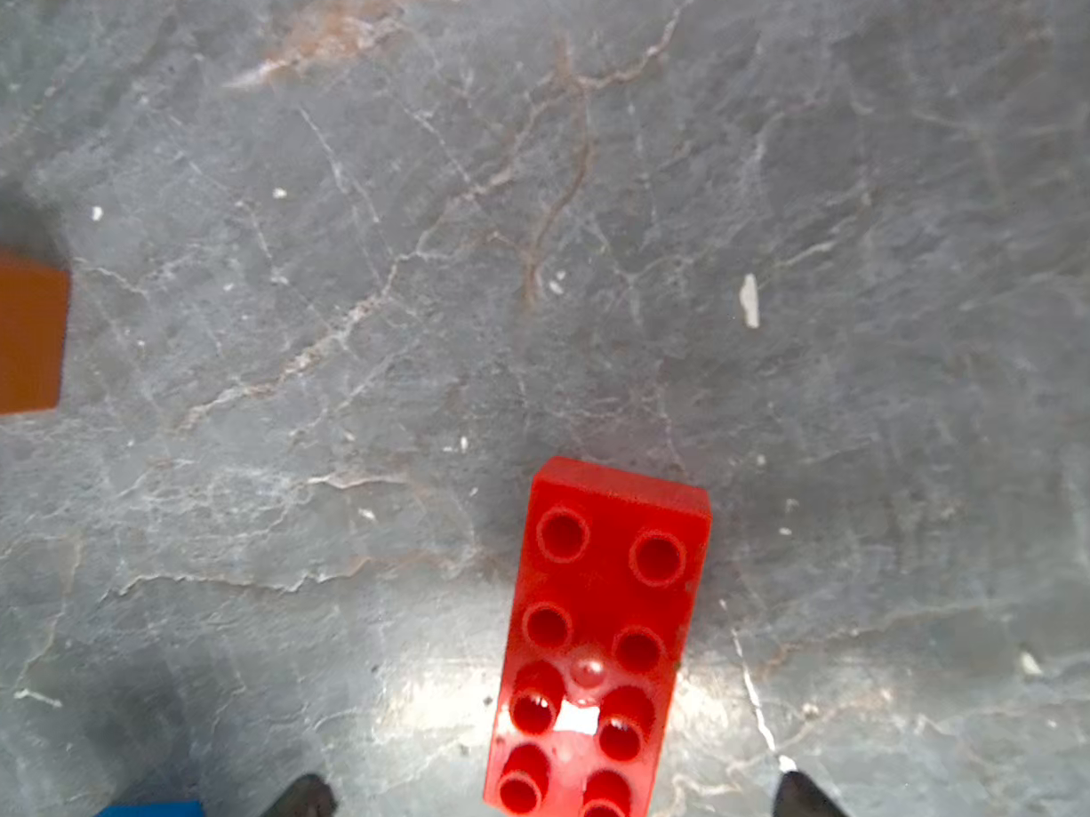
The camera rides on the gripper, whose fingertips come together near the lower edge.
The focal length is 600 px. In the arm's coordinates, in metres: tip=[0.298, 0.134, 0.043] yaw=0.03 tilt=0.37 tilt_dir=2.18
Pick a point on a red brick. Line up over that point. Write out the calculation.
Red brick: at (595, 650)
Going straight down, the gripper lands at: (570, 754)
Offset right in the image ≈ 0.005 m
Offset up in the image ≈ 0.019 m
Image right, in the arm's axes = (cos(yaw), sin(yaw)) = (cos(0.03), sin(0.03)) = (1.000, 0.030)
Image up, in the arm's axes = (-sin(yaw), cos(yaw)) = (-0.030, 1.000)
Move = offset right · image right + offset up · image up = 0.005 · (1.000, 0.030) + 0.019 · (-0.030, 1.000) = (0.004, 0.019) m
Target = tip + move = (0.298, 0.134) + (0.004, 0.019) = (0.302, 0.153) m
Distance to move = √(0.004² + 0.019²) = 0.019 m
Lined up before moving (within 0.02 m)? 0.019 < 0.02, so yes
